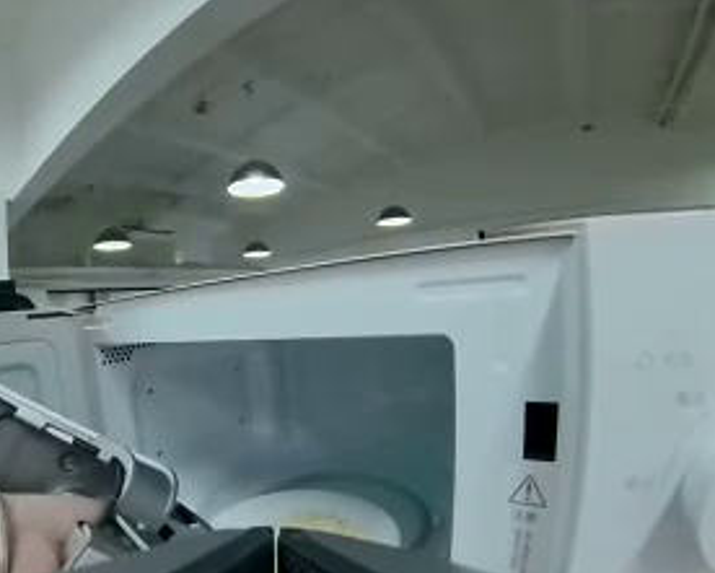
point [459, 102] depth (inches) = 178.7
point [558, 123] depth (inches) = 200.8
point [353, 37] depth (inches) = 127.3
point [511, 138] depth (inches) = 213.2
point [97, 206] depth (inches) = 189.4
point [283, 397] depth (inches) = 19.2
